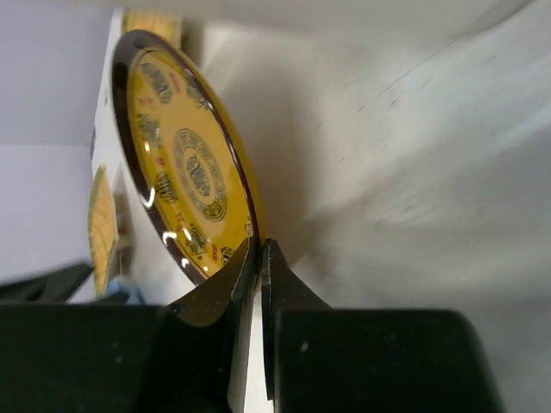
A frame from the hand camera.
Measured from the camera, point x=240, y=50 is 20.8 cm away.
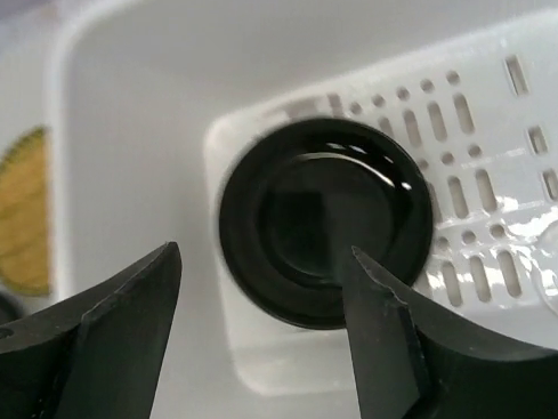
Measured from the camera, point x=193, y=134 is 37.1 cm away.
